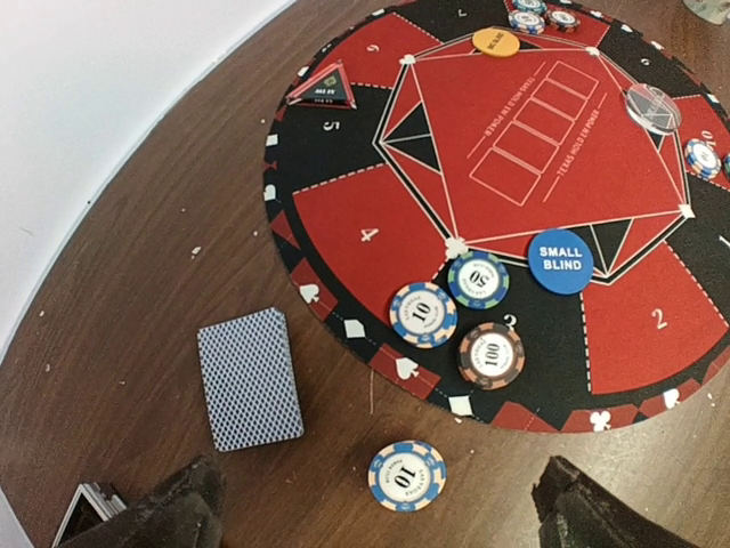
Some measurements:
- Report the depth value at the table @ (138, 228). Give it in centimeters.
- Around 31cm.
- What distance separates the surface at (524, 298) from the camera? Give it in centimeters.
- Around 24cm.
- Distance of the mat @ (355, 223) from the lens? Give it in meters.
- Around 0.28m.
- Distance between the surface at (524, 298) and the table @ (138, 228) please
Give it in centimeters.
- Around 33cm.
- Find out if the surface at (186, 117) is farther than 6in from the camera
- Yes.
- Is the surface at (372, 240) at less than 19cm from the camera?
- No.
